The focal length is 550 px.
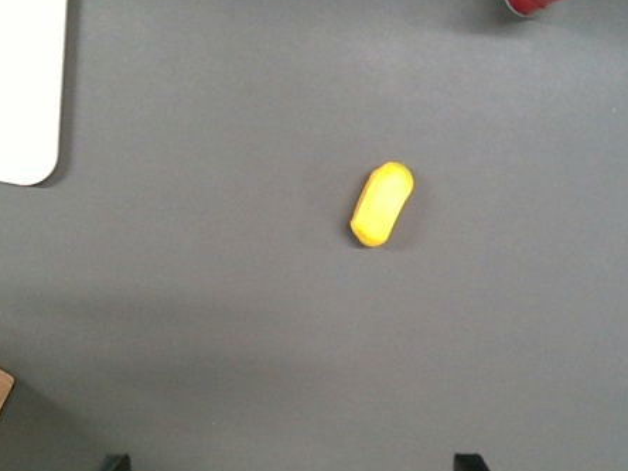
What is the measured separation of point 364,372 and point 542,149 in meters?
0.291

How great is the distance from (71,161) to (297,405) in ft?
1.123

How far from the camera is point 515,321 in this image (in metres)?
0.567

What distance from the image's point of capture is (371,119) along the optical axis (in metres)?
0.538

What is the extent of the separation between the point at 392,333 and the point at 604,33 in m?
0.355

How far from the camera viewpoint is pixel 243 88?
1.757 ft

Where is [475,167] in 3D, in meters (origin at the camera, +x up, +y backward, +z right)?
(0.067, -0.544, 0.160)

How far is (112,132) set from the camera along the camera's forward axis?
543 millimetres

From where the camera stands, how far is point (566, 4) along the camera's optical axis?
0.522m

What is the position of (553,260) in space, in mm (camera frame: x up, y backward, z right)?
(-27, -557, 247)

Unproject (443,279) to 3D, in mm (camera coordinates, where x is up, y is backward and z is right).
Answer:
(-46, -561, 134)

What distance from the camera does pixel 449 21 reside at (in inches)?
20.66

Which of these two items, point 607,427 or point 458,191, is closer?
point 458,191

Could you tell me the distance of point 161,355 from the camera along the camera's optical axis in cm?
57.6

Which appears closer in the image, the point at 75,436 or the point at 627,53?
the point at 627,53

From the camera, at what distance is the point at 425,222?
0.552 m

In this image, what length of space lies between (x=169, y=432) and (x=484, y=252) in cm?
39.2

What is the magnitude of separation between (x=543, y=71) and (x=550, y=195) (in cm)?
12.0

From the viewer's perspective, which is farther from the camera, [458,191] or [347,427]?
[347,427]

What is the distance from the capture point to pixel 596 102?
533mm

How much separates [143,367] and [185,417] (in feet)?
0.240
